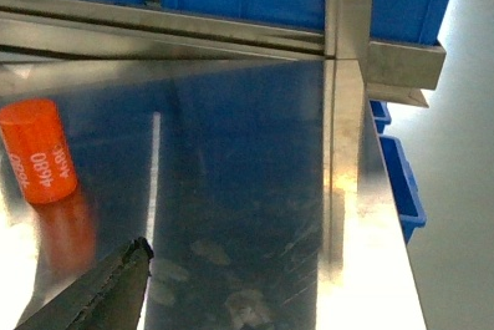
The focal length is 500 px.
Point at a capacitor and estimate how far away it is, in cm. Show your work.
Position in the image: (36, 151)
Endpoints: (22, 100), (55, 201)
Apparent size = √((55 - 22)² + (201 - 100)²) = 106 px
Physical size ≈ 9.2 cm
Distance from the camera = focal length · physical size / apparent size = 500 · 9.2 / 106 = 43.4 cm
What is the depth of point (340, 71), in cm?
71.4
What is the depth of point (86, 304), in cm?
8.1
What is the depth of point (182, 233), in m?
0.413
